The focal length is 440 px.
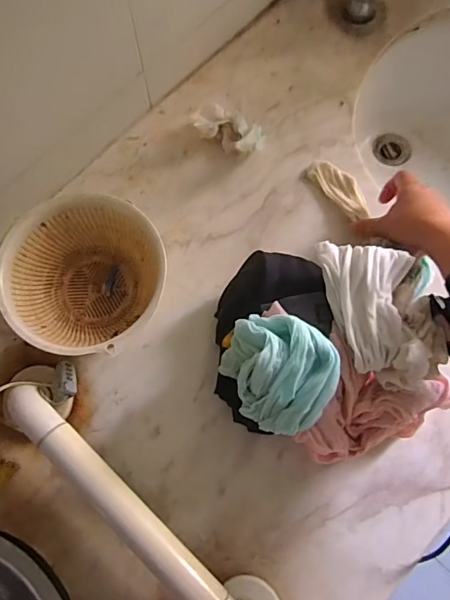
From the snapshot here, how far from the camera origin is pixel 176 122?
60.1 cm

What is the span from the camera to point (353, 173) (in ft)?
1.91

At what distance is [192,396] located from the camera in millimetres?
496

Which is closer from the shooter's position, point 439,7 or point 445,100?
point 439,7

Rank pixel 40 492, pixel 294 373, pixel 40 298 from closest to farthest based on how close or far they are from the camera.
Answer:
1. pixel 294 373
2. pixel 40 492
3. pixel 40 298

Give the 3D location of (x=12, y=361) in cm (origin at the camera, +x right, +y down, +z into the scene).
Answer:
(-24.6, 7.2, 50.4)

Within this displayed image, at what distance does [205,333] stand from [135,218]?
0.495 feet

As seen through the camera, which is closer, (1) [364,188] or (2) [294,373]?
(2) [294,373]

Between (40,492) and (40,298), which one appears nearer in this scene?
(40,492)

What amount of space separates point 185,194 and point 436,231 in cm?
30.2

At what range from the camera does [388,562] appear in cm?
44.8

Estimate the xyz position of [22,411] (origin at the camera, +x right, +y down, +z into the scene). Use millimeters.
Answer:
(-194, 106, 414)

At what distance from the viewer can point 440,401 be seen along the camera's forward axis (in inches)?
16.85

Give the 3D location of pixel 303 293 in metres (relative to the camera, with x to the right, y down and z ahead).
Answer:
(0.078, -0.006, 0.447)

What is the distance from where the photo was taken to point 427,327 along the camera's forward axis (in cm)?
41.1

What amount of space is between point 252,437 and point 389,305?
20.2 centimetres

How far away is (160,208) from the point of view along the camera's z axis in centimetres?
57.0

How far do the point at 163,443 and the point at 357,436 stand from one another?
20.9cm

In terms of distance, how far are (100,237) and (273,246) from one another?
8.22 inches

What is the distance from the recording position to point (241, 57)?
2.063 ft

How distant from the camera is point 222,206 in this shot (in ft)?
1.87

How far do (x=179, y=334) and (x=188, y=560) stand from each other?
236 millimetres

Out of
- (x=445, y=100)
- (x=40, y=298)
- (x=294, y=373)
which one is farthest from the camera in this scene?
(x=445, y=100)
